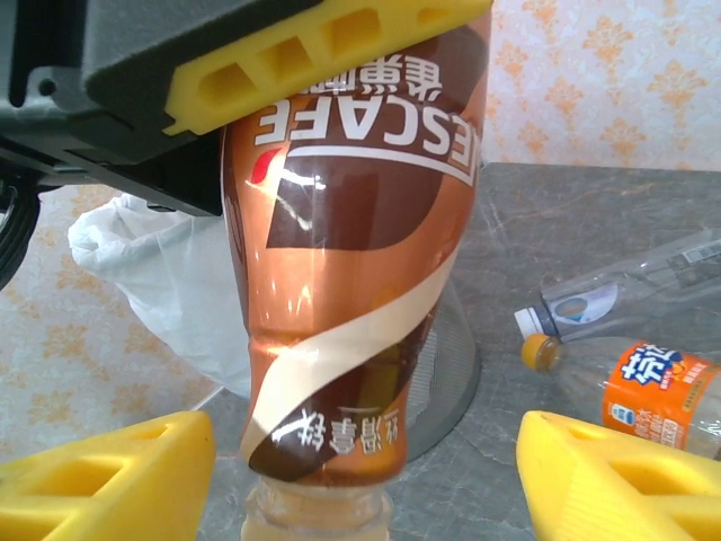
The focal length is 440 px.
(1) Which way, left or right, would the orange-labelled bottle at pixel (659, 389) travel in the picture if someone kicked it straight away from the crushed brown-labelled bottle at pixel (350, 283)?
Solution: Right
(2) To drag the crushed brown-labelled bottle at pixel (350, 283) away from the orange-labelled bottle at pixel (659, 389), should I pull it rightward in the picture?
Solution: No
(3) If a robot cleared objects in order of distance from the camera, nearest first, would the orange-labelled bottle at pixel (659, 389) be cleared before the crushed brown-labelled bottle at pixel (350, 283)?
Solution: No
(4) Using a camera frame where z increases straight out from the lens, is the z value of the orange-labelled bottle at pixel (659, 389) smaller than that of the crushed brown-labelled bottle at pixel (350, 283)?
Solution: No
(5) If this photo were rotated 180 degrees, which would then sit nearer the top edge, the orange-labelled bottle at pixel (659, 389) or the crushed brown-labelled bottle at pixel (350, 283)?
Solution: The orange-labelled bottle
